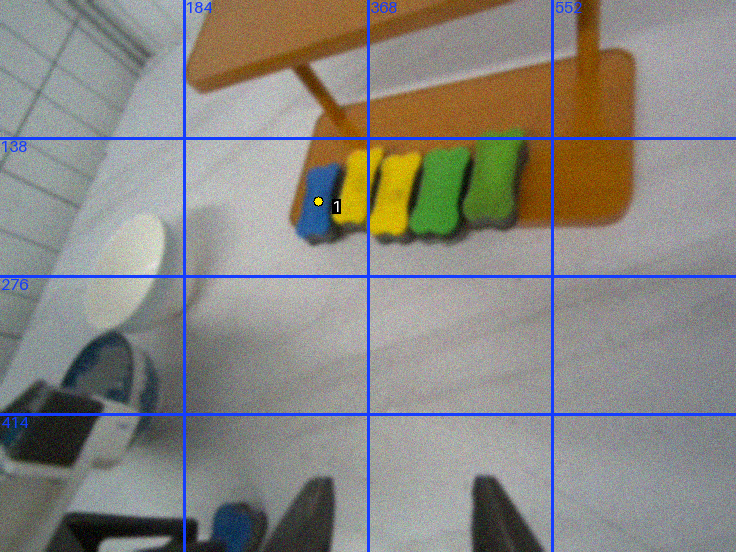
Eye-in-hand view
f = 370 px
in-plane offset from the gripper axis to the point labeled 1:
left 7.8 centimetres and up 0.4 centimetres
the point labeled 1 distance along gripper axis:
27.0 centimetres
